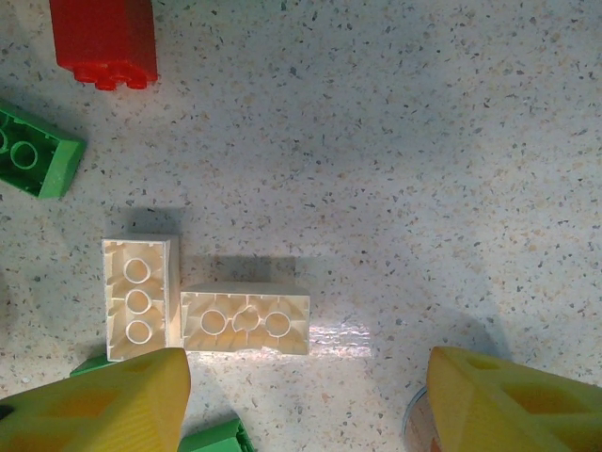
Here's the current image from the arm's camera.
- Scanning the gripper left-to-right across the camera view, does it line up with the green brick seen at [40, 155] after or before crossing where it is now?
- before
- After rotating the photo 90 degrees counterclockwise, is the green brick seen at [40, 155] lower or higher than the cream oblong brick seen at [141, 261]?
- lower
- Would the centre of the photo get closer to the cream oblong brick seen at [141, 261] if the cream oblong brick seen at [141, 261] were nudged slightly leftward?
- no
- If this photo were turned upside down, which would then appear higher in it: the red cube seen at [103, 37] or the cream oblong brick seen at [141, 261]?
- the cream oblong brick
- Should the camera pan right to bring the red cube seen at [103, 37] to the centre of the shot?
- no
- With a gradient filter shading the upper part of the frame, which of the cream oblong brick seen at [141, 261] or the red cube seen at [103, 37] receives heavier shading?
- the red cube
